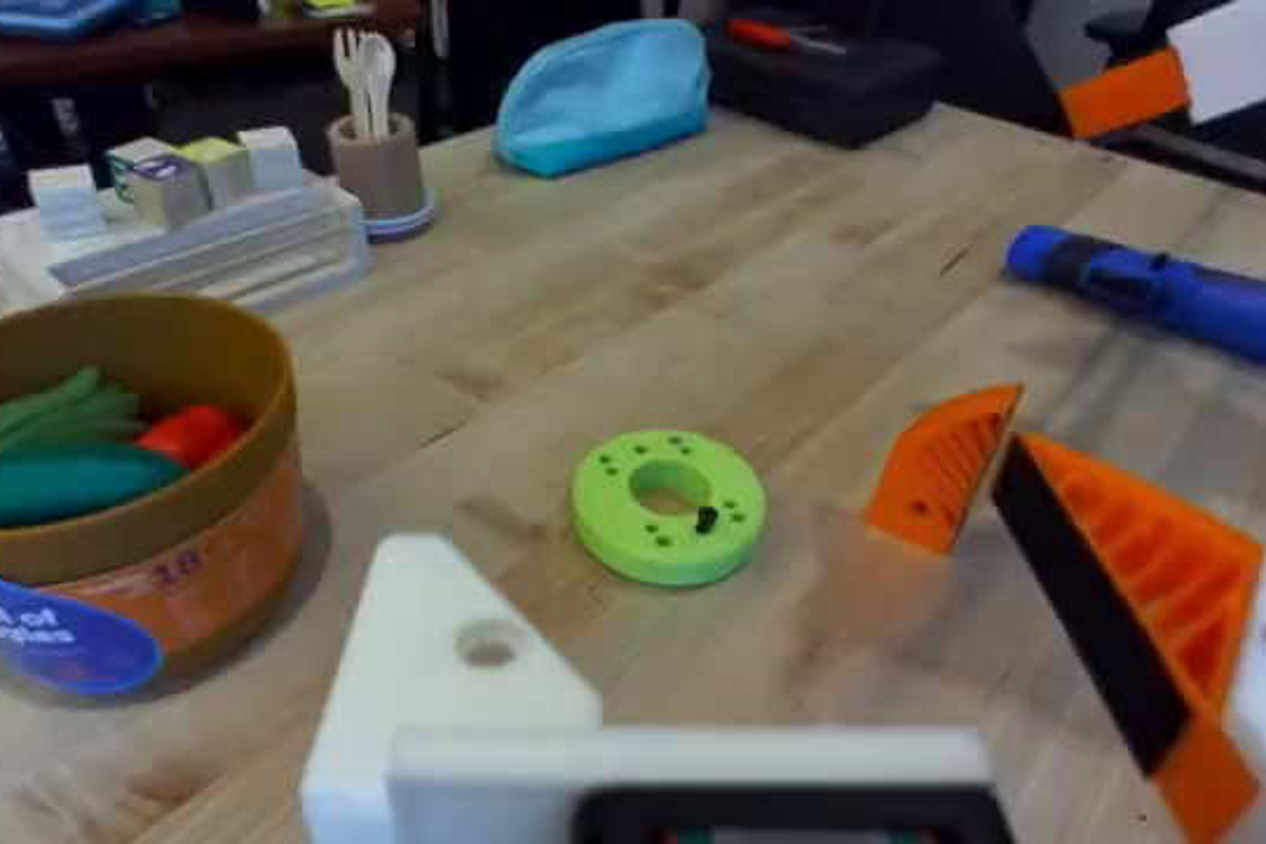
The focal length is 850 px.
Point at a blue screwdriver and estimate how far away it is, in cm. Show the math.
Pixel: (1187, 301)
Endpoints: (1172, 332), (1190, 261)
Apparent span = sqrt((1190 - 1172)^2 + (332 - 261)^2) = 73 px
Real span ≈ 4.5 cm
Depth = focal length * real span / apparent span = 850 * 4.5 / 73 = 52.4 cm
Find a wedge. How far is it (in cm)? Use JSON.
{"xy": [948, 472], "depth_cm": 36.9}
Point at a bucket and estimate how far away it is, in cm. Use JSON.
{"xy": [76, 502], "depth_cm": 26.3}
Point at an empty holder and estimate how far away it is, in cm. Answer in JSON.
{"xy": [205, 247], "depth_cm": 49.7}
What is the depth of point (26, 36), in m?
1.224
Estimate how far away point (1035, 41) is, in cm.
216.6
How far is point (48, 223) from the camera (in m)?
0.465
